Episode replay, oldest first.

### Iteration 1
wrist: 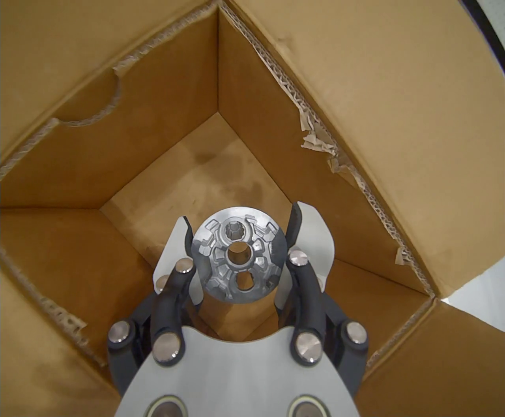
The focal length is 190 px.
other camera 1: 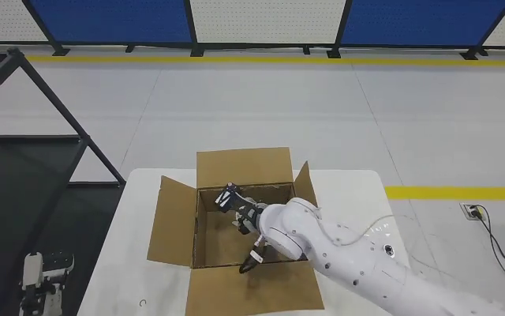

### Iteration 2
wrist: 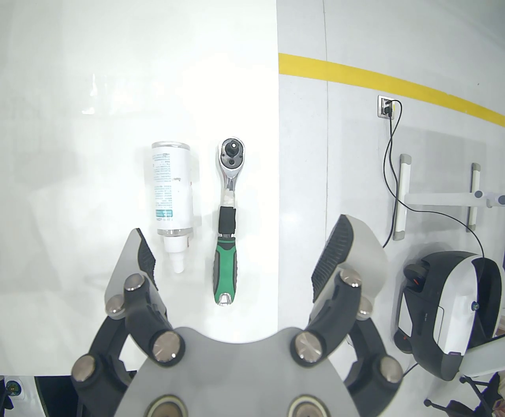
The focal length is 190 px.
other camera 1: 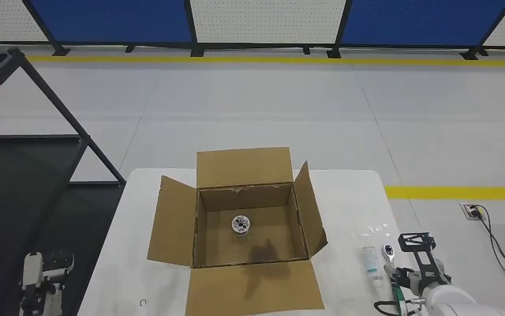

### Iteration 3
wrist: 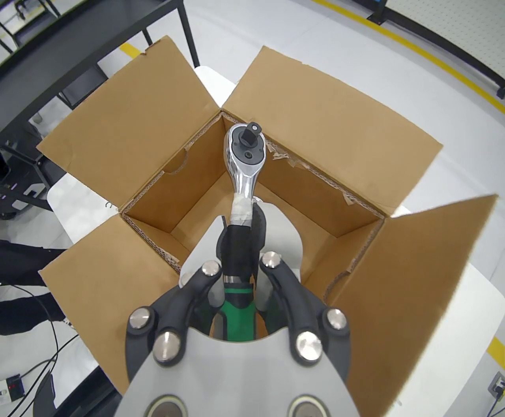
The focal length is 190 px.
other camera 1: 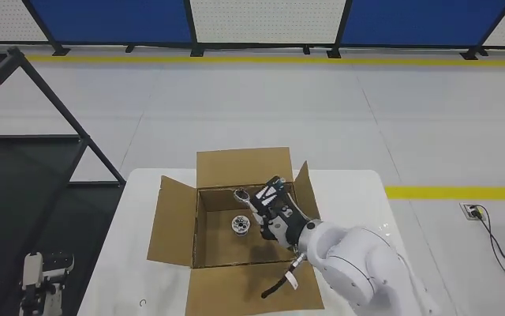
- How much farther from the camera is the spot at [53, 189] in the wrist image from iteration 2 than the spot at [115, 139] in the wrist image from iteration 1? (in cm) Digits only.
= 3.8
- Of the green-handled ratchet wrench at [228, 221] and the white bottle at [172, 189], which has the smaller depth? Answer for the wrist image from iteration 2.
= white bottle
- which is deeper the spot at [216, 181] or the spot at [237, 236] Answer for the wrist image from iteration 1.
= spot at [216, 181]
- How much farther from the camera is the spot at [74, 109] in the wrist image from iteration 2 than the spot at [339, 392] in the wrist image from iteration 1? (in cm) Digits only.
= 14.7
